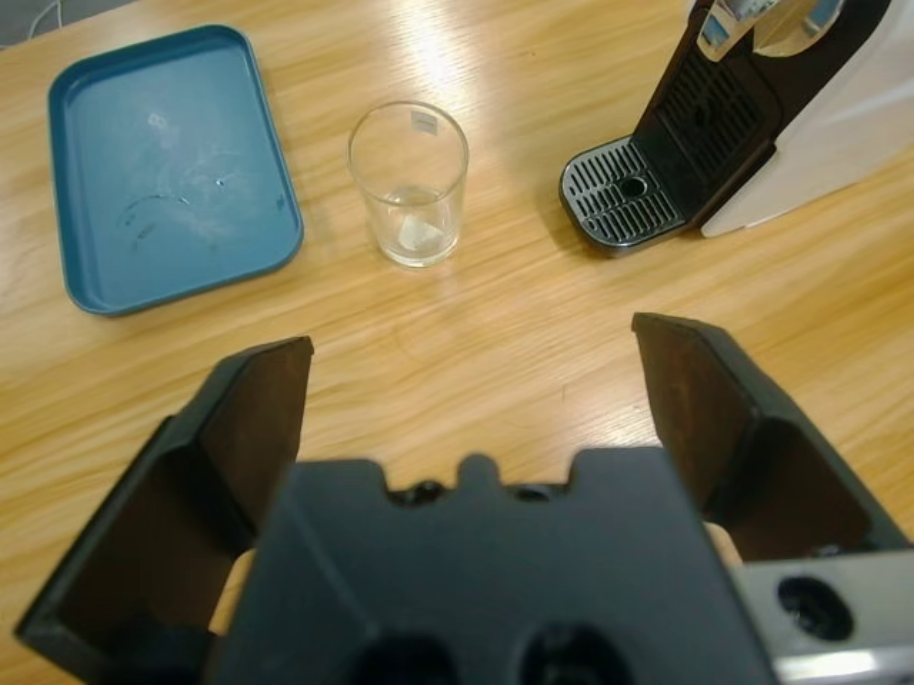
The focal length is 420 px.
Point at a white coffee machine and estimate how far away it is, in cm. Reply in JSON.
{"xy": [781, 100], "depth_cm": 21.6}
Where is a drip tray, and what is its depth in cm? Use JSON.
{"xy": [614, 196], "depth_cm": 31.8}
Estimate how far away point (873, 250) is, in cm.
34.5
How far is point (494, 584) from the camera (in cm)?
4.4
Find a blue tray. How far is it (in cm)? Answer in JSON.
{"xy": [173, 186], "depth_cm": 32.6}
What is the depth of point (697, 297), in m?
0.328
